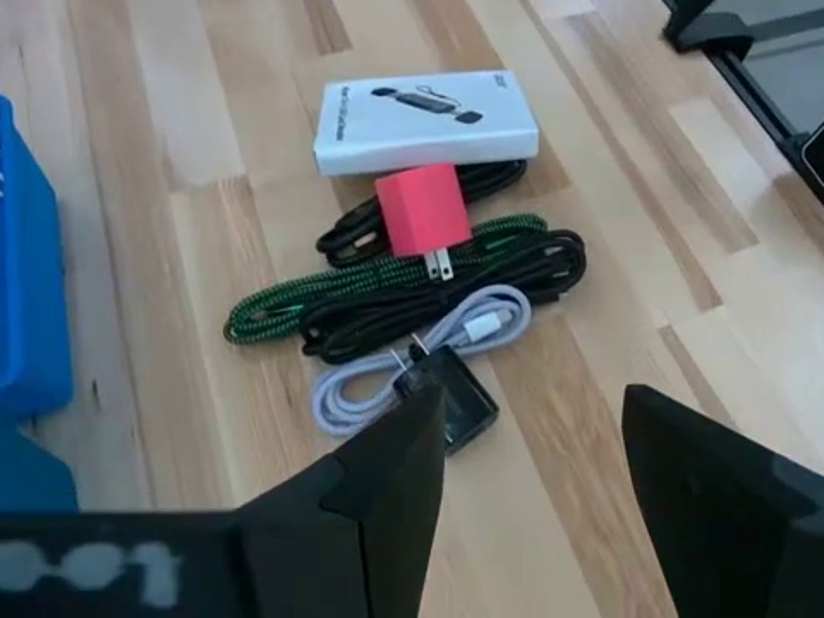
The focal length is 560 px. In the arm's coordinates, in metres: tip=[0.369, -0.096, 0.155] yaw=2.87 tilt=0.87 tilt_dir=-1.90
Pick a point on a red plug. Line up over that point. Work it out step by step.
Red plug: pixel (426, 212)
Where the gripper would land: (492, 535)
Error right in the picture ≈ -0.034 m
Error up in the picture ≈ 0.132 m
Picture right, in the arm's axes = (cos(yaw), sin(yaw)) = (cos(2.87), sin(2.87)) = (-0.963, 0.268)
Picture up, in the arm's axes = (-sin(yaw), cos(yaw)) = (-0.268, -0.963)
Move = error right * picture right + error up * picture up = -0.034 * (-0.963, 0.268) + 0.132 * (-0.268, -0.963) = (-0.003, -0.136) m
New position = tip + move = (0.369, -0.096) + (-0.003, -0.136) = (0.366, -0.232) m
Length of the move = sqrt((-0.003)^2 + (-0.136)^2) = 0.136 m
Lined up before the move (within 0.02 m)? 0.136 >= 0.02, so no
